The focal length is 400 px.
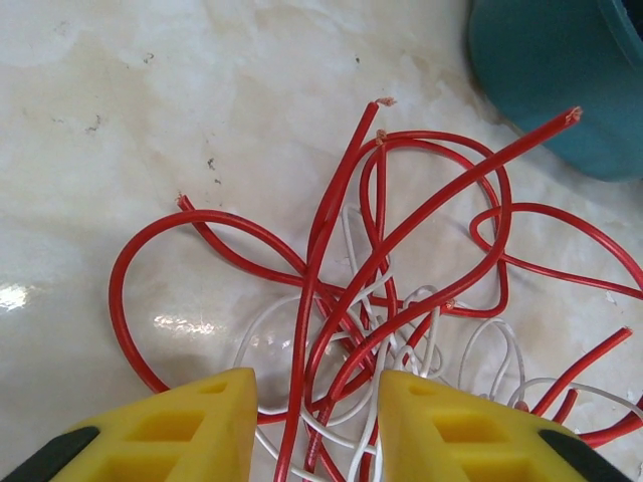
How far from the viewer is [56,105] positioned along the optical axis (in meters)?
0.107

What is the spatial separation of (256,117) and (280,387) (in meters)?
0.090

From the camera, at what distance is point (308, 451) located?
0.393ft

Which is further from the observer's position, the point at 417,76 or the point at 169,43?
the point at 417,76

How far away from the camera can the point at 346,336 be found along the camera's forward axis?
133 mm

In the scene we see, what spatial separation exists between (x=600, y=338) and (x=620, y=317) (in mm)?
27

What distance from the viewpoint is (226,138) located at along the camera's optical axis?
129mm

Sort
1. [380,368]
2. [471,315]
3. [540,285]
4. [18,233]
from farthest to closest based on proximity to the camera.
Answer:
[540,285] → [471,315] → [380,368] → [18,233]

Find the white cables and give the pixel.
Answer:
[350, 245]

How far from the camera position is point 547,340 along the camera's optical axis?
19.1 cm

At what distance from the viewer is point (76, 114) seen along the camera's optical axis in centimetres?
10.9

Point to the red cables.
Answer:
(319, 234)

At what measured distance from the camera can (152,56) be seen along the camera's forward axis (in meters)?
0.122

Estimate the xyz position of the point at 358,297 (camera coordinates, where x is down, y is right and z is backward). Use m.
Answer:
(0.017, 0.014, -0.127)

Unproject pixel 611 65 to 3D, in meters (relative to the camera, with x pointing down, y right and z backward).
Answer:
(-0.066, 0.109, -0.144)

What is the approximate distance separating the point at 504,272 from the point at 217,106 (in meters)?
0.142

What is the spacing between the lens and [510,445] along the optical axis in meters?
0.060

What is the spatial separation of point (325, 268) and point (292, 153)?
0.042 meters

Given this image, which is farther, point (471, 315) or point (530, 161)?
point (530, 161)
